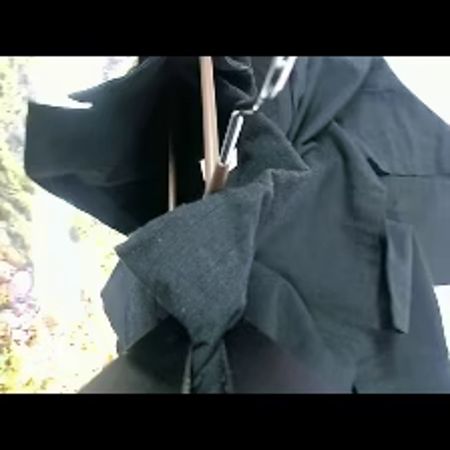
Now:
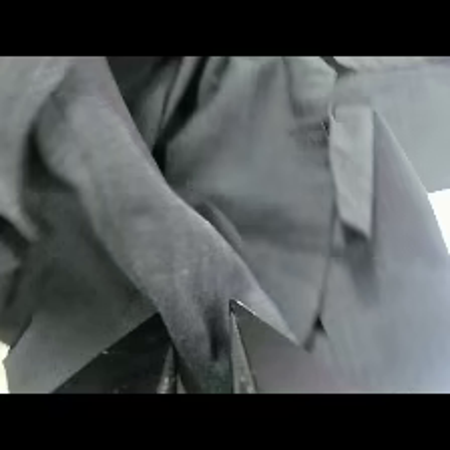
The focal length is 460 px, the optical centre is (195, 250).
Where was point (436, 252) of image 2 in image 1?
[440, 343]
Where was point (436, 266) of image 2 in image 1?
[439, 353]
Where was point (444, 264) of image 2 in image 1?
[444, 352]
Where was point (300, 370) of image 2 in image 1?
on the gripper
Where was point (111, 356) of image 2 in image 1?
on the gripper
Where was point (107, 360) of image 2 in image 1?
on the gripper
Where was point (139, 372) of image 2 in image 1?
on the gripper
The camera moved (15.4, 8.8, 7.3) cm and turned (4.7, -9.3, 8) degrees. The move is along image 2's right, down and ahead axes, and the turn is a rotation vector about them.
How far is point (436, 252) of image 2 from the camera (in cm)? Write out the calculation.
Same point in image 1: (440, 343)
Lens distortion: small
Without the rotation = (440, 343) rotated by (-4.7, 9.3, -8) degrees = (567, 350)
Shift in x = 567 - 436 = 131 px
Pixels from centre = 567 - 195 = 372 px
Depth = (focal length · move right - pixels from centre · move ahead) / shift = (460 · 15.4 - 372 · 7.3) / 131 = (7084 - 2715.6) / 131 = 4368.4 / 131 = 33.3 cm
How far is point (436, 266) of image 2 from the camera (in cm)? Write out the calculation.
Same point in image 1: (439, 353)
Lens distortion: small
Without the rotation = (439, 353) rotated by (-4.7, 9.3, -8) degrees = (568, 362)
Shift in x = 568 - 436 = 132 px
Pixels from centre = 568 - 195 = 373 px
Depth = (focal length · move right - pixels from centre · move ahead) / shift = (460 · 15.4 - 373 · 7.3) / 132 = (7084 - 2722.9) / 132 = 4361.1 / 132 = 33.0 cm
